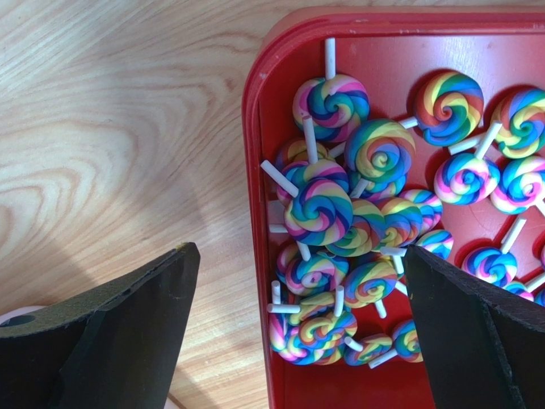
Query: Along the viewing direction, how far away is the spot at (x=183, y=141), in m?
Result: 0.150 metres
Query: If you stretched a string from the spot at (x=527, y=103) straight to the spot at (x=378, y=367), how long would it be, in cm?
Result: 15.1 centimetres
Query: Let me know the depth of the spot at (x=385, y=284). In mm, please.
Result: 162 millimetres
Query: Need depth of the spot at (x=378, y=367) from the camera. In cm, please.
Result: 19.9 centimetres
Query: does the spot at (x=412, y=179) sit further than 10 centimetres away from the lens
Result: yep
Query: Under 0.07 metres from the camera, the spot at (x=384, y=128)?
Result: nope
